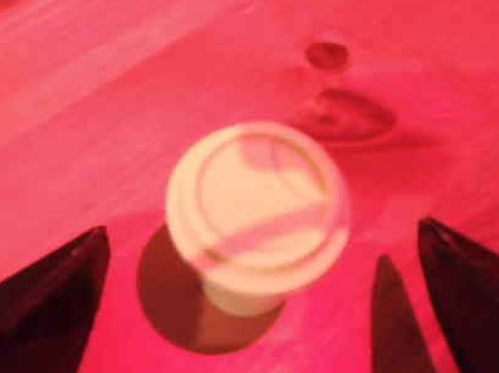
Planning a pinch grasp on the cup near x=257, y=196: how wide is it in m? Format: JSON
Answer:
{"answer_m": 0.034}
